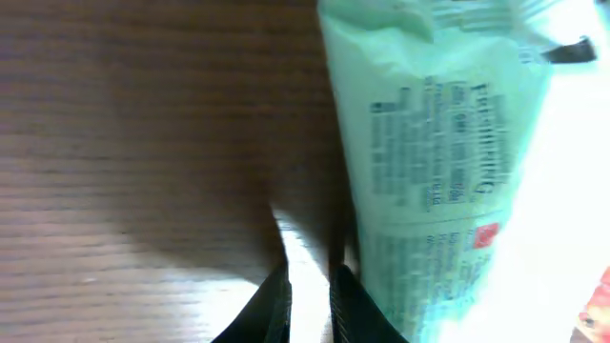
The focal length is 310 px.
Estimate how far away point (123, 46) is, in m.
0.064
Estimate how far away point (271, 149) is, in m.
0.077
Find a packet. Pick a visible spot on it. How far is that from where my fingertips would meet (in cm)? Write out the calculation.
Where the fingertips would meet: pixel (304, 281), depth ≈ 9.5 cm
Packet: pixel (439, 80), depth ≈ 6.3 cm
Ahead = object depth - fingertip depth = 6.3 - 9.5 = -3.2 cm
Right of the fingertips ≈ 2.8 cm
Down from the fingertips ≈ -5.2 cm
Straight-line distance = √(ahead² + right² + down²) = √((-3.2)² + 2.8² + (-5.2)²) = 6.7 cm
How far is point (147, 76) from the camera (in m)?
0.067
